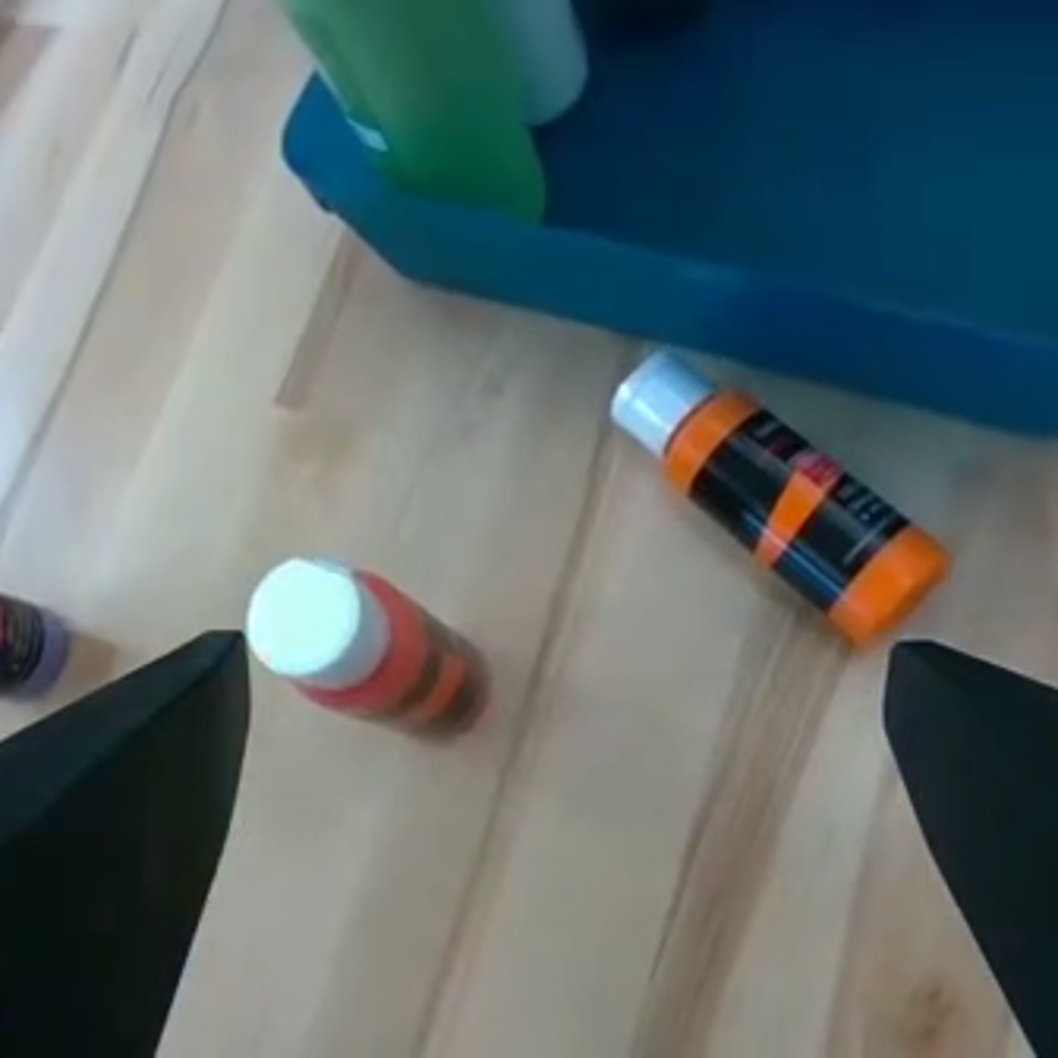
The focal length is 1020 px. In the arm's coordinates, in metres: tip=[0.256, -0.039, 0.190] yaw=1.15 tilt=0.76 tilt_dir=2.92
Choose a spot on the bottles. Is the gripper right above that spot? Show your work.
Bottles: pixel (360, 634)
Going straight down, the gripper lands at: (650, 828)
Error right in the picture ~ -0.057 m
Error up in the picture ~ 0.034 m
Picture right, in the arm's axes = (cos(yaw), sin(yaw)) = (cos(1.15), sin(1.15)) = (0.408, 0.913)
Picture up, in the arm's axes = (-sin(yaw), cos(yaw)) = (-0.913, 0.408)
Move = error right * picture right + error up * picture up = -0.057 * (0.408, 0.913) + 0.034 * (-0.913, 0.408) = (-0.054, -0.038) m
New position = tip + move = (0.256, -0.039) + (-0.054, -0.038) = (0.202, -0.077) m
Length of the move = sqrt((-0.054)**2 + (-0.038)**2) = 0.066 m
Lined up (within 0.02 m)? 0.066 >= 0.02, so no
